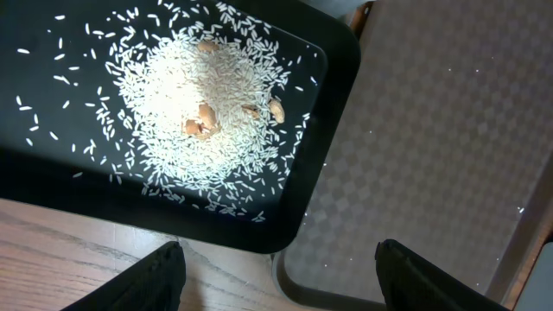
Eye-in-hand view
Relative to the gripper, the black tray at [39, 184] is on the left.
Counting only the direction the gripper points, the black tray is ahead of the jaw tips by 10.0 cm.
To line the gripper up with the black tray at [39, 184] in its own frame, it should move 17.3 cm left and 3.4 cm down.
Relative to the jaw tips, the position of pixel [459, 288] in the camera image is lower.
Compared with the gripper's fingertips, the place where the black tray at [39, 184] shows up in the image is higher.
